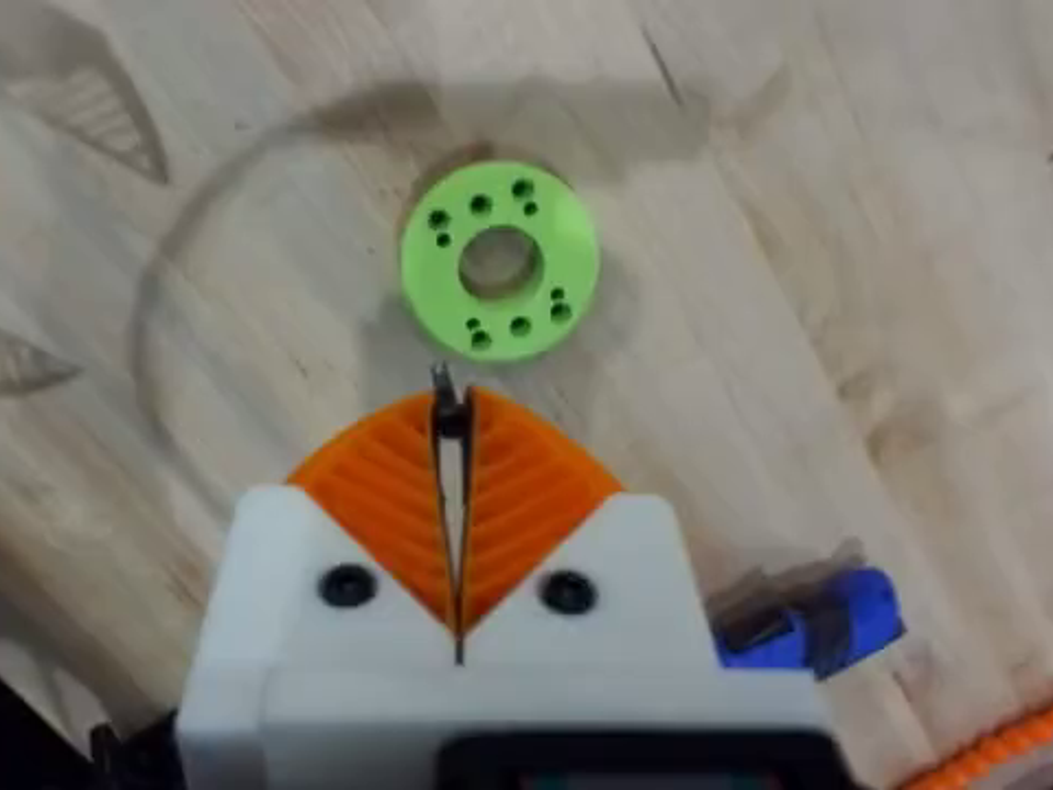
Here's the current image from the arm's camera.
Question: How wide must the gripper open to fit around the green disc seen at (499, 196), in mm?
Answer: 86

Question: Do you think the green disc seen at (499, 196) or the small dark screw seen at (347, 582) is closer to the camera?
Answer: small dark screw

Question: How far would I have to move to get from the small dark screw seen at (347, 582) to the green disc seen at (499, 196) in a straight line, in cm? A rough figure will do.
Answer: 23

